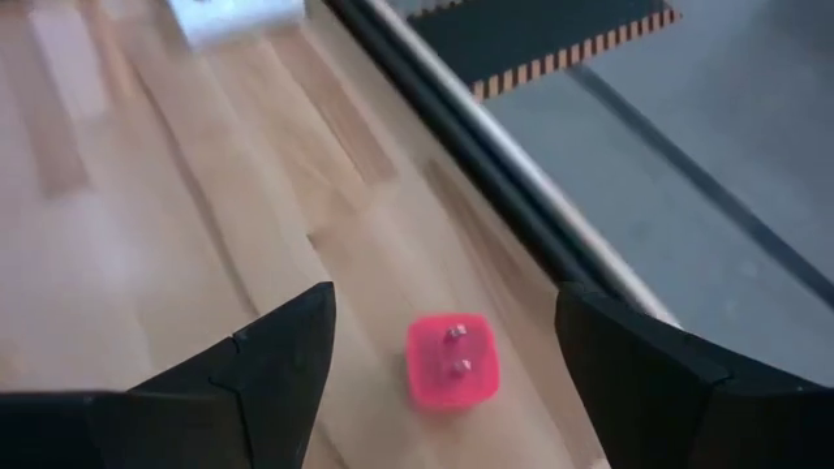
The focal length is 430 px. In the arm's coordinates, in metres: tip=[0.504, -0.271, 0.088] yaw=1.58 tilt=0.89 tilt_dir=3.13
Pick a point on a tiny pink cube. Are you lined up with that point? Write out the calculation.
Tiny pink cube: at (452, 362)
Going straight down, the gripper lands at: (438, 359)
Offset right in the picture: about 0.005 m
Offset up in the picture: about -0.001 m
Picture right, in the arm's axes = (cos(yaw), sin(yaw)) = (cos(1.58), sin(1.58)) = (-0.009, 1.000)
Picture up, in the arm's axes = (-sin(yaw), cos(yaw)) = (-1.000, -0.009)
Move = offset right * picture right + offset up * picture up = 0.005 * (-0.009, 1.000) + (-0.001) * (-1.000, -0.009) = (0.001, 0.005) m
Target = tip + move = (0.504, -0.271) + (0.001, 0.005) = (0.505, -0.266) m
Distance to move = sqrt(0.001^2 + 0.005^2) = 0.005 m
Lined up (within 0.02 m)? 0.005 < 0.02, so yes
